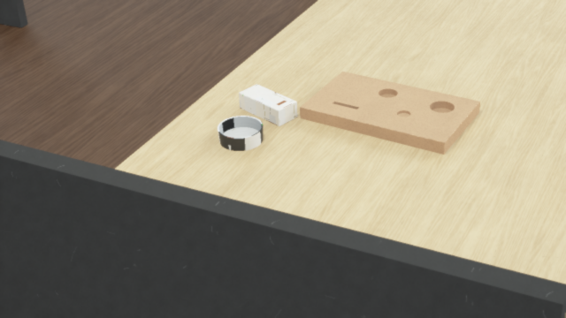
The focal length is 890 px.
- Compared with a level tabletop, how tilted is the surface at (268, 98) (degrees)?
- 0 degrees
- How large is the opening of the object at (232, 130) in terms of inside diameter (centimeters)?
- 5.4 centimeters
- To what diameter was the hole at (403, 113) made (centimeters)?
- 1.8 centimeters
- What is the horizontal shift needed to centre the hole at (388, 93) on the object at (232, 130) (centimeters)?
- 21.0 centimeters
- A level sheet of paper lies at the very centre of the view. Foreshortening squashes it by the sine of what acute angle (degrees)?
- 32 degrees
